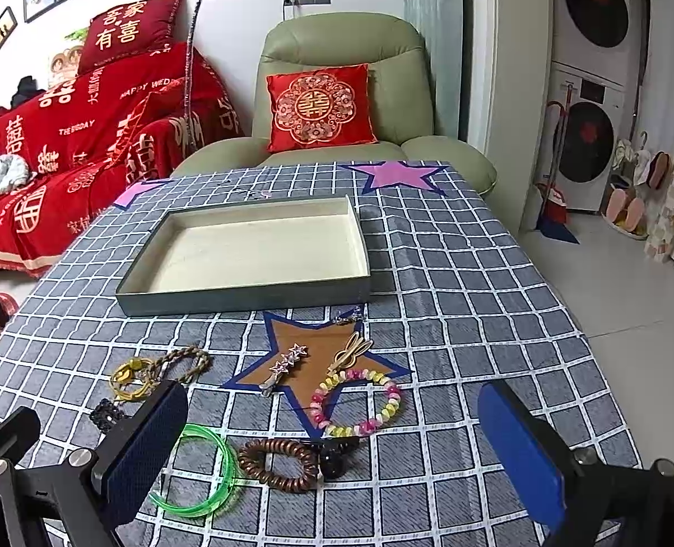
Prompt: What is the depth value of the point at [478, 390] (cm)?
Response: 26.8cm.

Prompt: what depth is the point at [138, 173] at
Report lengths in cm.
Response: 106.4cm.

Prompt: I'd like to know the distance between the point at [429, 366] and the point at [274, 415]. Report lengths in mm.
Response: 141mm.

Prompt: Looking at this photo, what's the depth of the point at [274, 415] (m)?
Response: 0.259m.

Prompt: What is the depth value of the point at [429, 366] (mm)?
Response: 293mm.

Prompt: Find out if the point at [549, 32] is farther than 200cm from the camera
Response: No.

